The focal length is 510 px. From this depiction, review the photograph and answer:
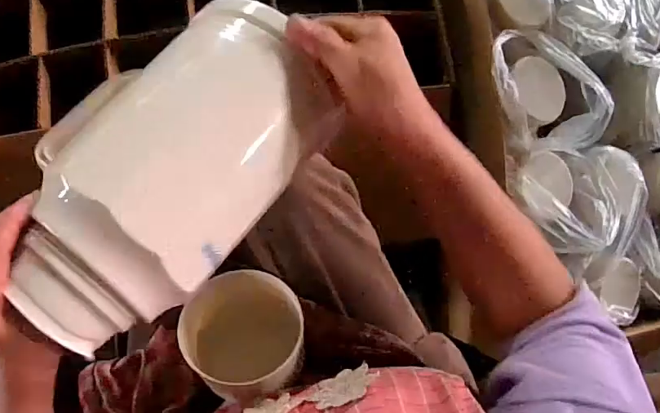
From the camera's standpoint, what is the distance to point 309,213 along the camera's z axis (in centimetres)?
42.0

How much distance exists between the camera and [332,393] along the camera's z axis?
303mm

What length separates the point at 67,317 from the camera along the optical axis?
259 mm

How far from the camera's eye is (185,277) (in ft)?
0.95

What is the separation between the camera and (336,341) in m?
0.43

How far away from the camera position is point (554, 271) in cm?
34.8

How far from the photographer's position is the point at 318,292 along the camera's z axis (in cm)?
42.1

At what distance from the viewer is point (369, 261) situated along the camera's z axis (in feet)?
1.44

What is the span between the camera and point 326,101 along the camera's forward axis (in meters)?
0.36
